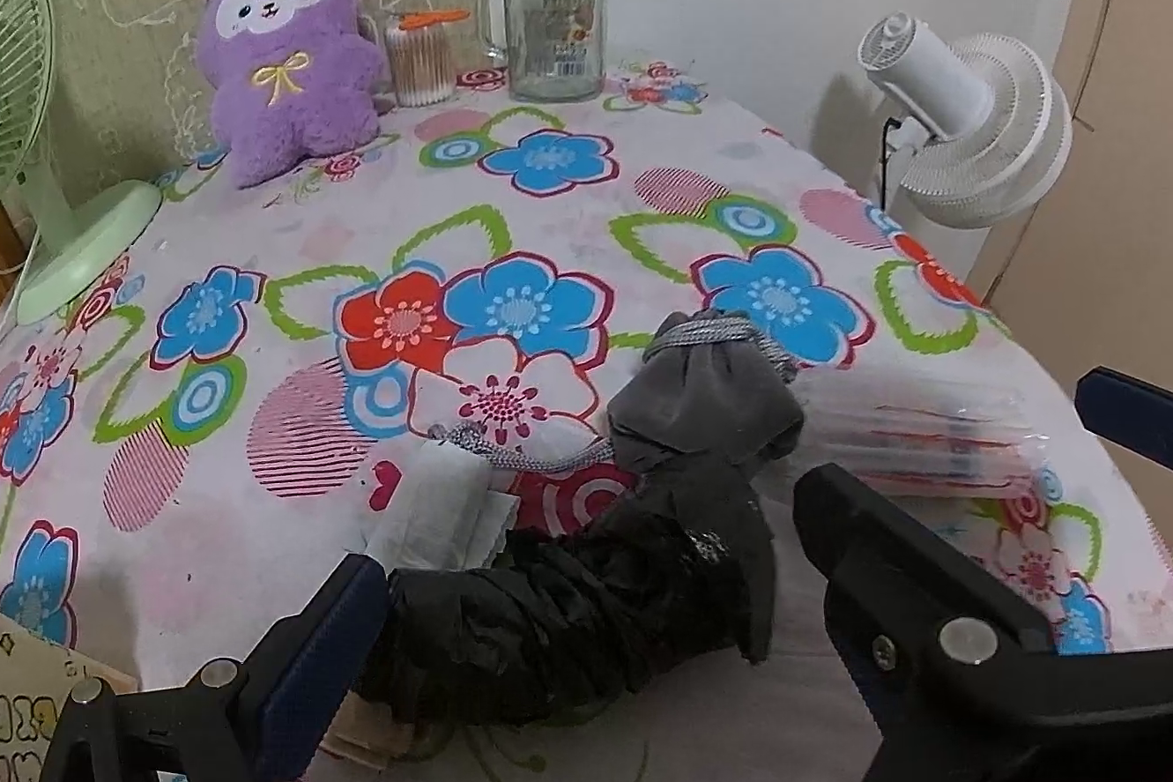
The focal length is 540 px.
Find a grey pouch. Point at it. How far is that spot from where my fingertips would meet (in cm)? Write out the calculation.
Where the fingertips would meet: pixel (601, 548), depth ≈ 13.1 cm
Grey pouch: pixel (721, 398), depth ≈ 15.3 cm
Ahead = object depth − fingertip depth = 15.3 − 13.1 = 2.2 cm
Right of the fingertips ≈ 3.4 cm
Down from the fingertips ≈ -3.7 cm
Straight-line distance = √(ahead² + right² + down²) = √(2.2² + 3.4² + (-3.7)²) = 5.5 cm
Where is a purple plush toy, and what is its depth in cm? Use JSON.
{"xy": [285, 59], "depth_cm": 27.3}
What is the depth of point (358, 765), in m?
0.115
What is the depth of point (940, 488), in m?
0.160
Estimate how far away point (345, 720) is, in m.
0.111
